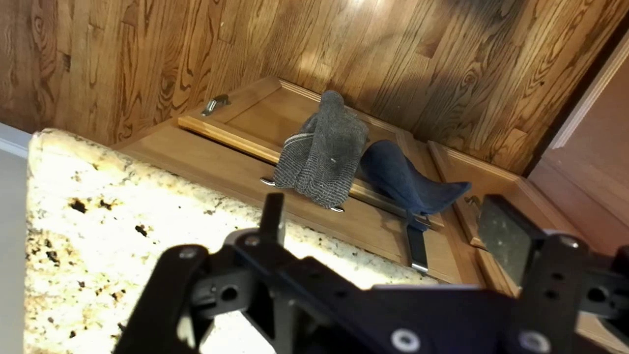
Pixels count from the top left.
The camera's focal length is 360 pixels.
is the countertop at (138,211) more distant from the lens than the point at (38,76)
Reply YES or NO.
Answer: NO
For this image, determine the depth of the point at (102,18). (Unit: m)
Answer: The depth is 1.232 metres.
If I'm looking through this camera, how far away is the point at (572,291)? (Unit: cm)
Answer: 8.6 centimetres.
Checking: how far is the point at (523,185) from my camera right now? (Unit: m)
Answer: 1.057 metres from the camera.
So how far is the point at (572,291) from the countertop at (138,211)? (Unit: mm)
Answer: The distance is about 418 millimetres.
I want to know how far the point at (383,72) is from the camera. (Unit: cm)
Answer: It's 119.5 centimetres away.
